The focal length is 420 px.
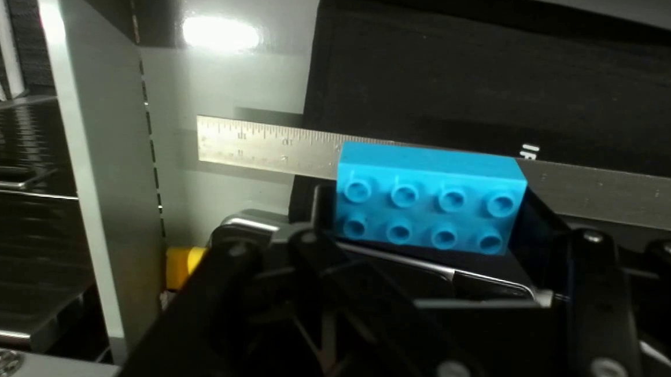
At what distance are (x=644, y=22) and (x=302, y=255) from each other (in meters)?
0.186

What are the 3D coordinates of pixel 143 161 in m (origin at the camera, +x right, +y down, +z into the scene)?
(-0.114, -0.016, 0.256)

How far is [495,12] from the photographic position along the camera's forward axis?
0.628 feet

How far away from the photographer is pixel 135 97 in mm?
243

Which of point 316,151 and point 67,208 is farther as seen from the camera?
point 67,208

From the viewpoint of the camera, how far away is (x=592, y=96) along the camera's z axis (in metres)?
0.194

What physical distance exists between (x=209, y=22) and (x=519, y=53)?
161 millimetres

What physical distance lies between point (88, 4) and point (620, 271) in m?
0.235

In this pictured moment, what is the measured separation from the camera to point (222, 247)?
0.113 meters

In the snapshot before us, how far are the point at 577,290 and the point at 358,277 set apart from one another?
4.7 cm

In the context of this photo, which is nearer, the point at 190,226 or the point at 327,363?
the point at 327,363

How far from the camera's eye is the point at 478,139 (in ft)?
0.682

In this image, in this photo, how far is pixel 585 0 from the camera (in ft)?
0.611

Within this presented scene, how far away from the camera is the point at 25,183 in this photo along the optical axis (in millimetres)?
458

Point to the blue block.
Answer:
(429, 198)

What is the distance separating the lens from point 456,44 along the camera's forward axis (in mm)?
198

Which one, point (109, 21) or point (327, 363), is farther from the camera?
point (109, 21)

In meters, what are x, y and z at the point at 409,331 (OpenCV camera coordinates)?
(0.013, 0.026, 0.076)
